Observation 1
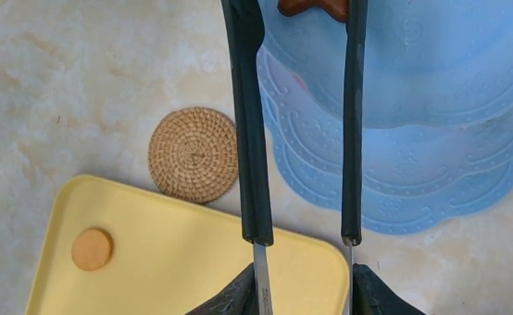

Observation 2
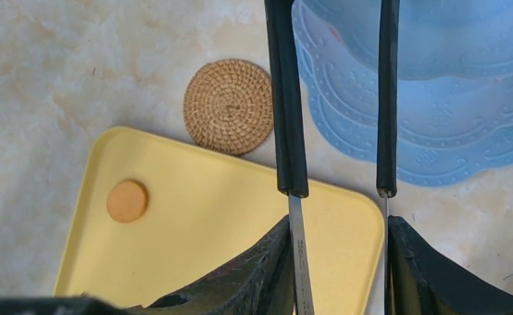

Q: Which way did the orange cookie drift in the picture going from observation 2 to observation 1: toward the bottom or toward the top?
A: toward the bottom
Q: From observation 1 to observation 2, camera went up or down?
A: down
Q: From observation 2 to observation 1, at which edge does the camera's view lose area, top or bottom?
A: bottom
